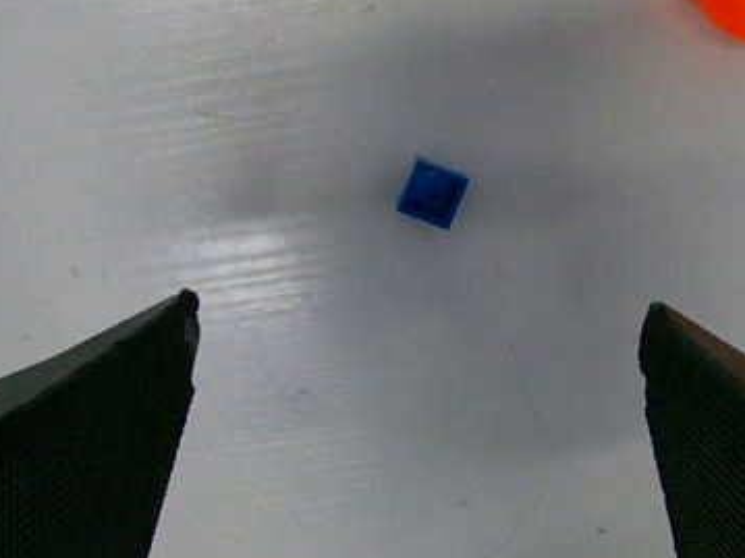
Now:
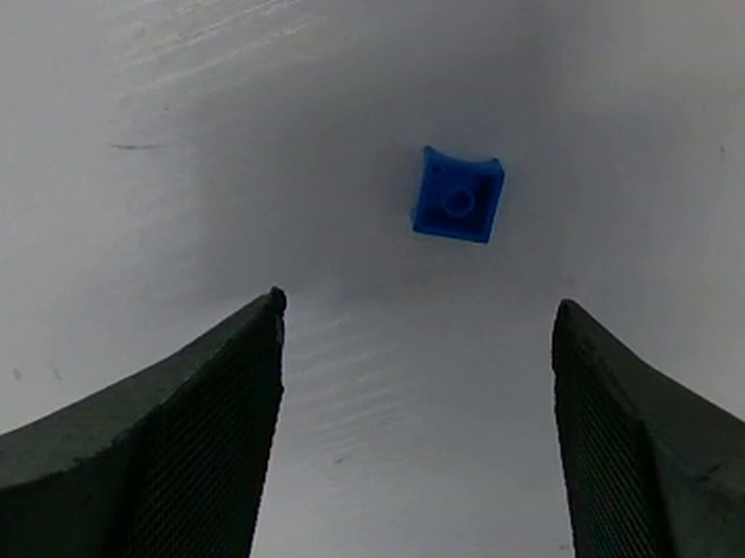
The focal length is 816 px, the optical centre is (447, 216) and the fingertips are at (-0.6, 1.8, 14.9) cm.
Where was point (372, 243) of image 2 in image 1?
[363, 217]
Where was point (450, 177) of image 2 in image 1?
[431, 177]
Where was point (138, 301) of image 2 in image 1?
[180, 230]
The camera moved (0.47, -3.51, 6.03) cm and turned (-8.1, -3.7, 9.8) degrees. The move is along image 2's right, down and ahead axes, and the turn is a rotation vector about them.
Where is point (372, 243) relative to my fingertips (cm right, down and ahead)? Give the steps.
In image 1: (363, 217)
Lens distortion: small
Without the rotation = (363, 217) rotated by (8.1, 3.7, -9.8) degrees = (407, 112)
Parallax in y = 112 − 243 = -131 px
Pixels from centre = 112 − 216 = -104 px
Depth = (focal length × move down − pixels from centre × move ahead) ÷ parallax = (816 × (-3.51) − (-104) × 6.03) ÷ (-131) = (-2864.16 − (-627.12)) ÷ (-131) = -2237.04 ÷ (-131) = 17.1 cm
Right of the camera = (x − centre x) × depth ÷ focal length = (372 − 447) × 17.1 ÷ 816 = -1.6 cm
Down from the camera = (y − centre y) × depth ÷ focal length = (243 − 216) × 17.1 ÷ 816 = 0.6 cm
Offset = (right, down, depth) − fingertips = (-1.6, 0.6, 17.1) − (-0.6, 1.8, 14.9) = (-1.0, -1.2, 2.2) cm
Between the fingers? no
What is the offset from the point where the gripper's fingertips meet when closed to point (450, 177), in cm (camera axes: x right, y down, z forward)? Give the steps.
In image 1: (431, 177)
Lens distortion: small
Without the rotation = (431, 177) rotated by (8.1, 3.7, -9.8) degrees = (467, 59)
Parallax in y = 59 − 177 = -118 px
Pixels from centre = 59 − 216 = -157 px
Depth = (focal length × move down − pixels from centre × move ahead) ÷ parallax = (816 × (-3.51) − (-157) × 6.03) ÷ (-118) = (-2864.16 − (-946.71)) ÷ (-118) = -1917.45 ÷ (-118) = 16.2 cm
Right of the camera = (x − centre x) × depth ÷ focal length = (450 − 447) × 16.2 ÷ 816 = 0.1 cm
Down from the camera = (y − centre y) × depth ÷ focal length = (177 − 216) × 16.2 ÷ 816 = -0.8 cm
Offset = (right, down, depth) − fingertips = (0.1, -0.8, 16.2) − (-0.6, 1.8, 14.9) = (0.7, -2.6, 1.3) cm
Between the fingers? no
